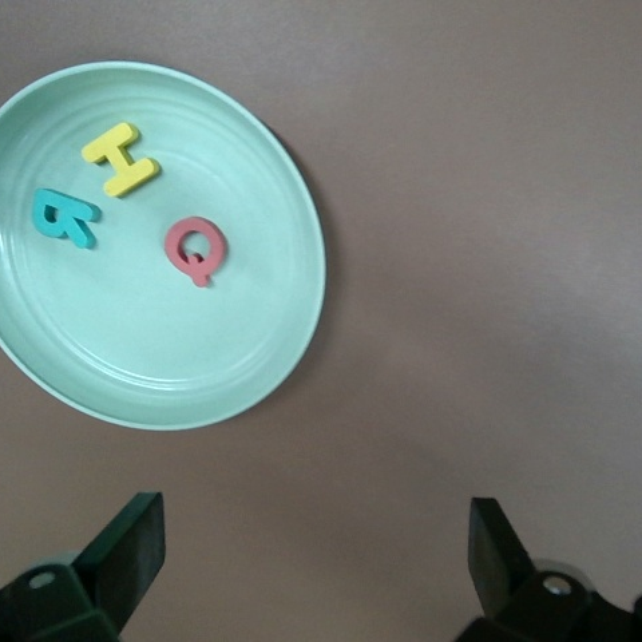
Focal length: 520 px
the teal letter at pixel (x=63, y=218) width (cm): 2.9
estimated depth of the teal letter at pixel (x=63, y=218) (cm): 28.7
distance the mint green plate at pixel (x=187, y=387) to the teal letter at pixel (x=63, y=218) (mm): 118
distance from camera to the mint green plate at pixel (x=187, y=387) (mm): 316
